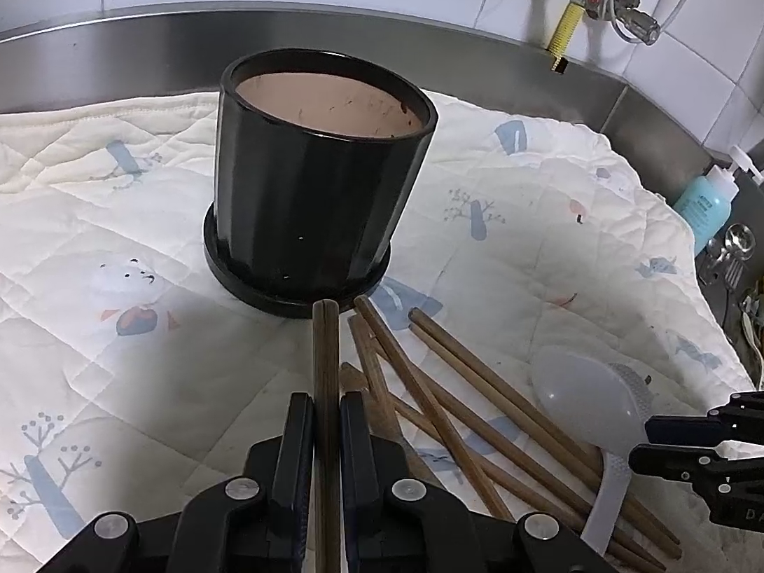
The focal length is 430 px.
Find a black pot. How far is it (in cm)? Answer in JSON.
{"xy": [323, 139], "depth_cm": 15.5}
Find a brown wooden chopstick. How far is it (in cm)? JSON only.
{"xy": [397, 356], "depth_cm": 22.5}
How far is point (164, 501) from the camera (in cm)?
15.8
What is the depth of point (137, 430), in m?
0.175
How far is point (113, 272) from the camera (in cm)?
22.5
